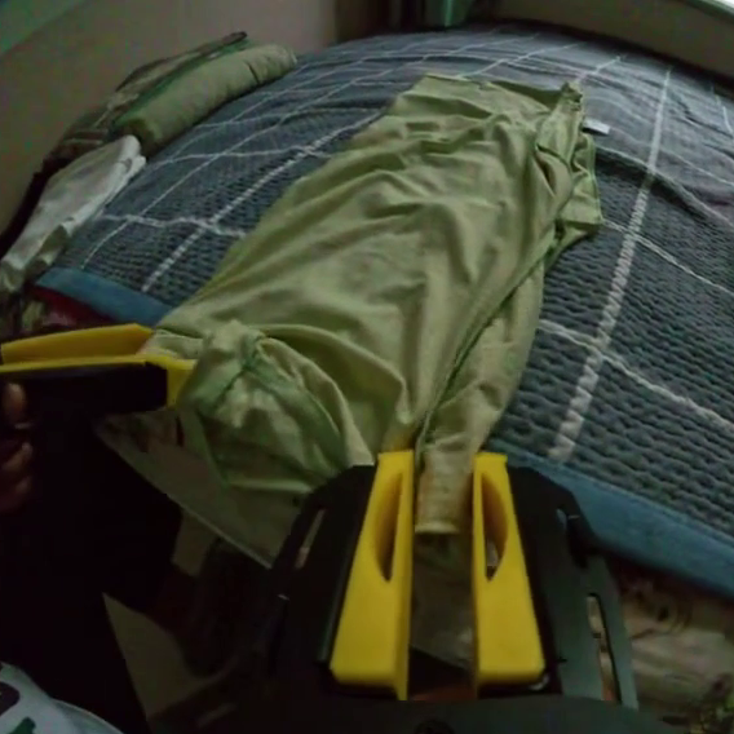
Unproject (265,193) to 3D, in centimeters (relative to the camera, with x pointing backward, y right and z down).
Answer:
(-48.2, -14.4, -23.7)

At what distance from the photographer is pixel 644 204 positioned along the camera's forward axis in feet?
1.24

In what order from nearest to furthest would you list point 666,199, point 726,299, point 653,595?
1. point 653,595
2. point 726,299
3. point 666,199

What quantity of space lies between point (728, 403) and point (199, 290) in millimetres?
517

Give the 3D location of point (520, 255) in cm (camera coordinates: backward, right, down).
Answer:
(-29.5, 12.5, -10.2)

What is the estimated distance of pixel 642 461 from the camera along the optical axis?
19.5 centimetres

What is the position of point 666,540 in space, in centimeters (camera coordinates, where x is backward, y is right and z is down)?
(-15.8, 18.7, 10.3)

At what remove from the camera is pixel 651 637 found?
0.14 m

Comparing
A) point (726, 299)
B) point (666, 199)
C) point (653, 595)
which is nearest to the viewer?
point (653, 595)

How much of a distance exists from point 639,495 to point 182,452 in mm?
357

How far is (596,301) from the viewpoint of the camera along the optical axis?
0.28 metres

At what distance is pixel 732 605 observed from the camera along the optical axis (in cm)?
12.6

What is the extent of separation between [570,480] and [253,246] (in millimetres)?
353

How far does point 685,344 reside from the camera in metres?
0.25

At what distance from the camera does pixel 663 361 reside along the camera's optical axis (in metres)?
0.24

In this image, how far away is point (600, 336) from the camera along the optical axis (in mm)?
259

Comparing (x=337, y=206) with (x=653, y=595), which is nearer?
(x=653, y=595)

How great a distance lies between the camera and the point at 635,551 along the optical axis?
16.1 cm

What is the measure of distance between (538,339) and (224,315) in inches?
10.29

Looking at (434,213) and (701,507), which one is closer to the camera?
(701,507)

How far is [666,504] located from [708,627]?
0.329 ft

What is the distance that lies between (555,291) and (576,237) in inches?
3.58
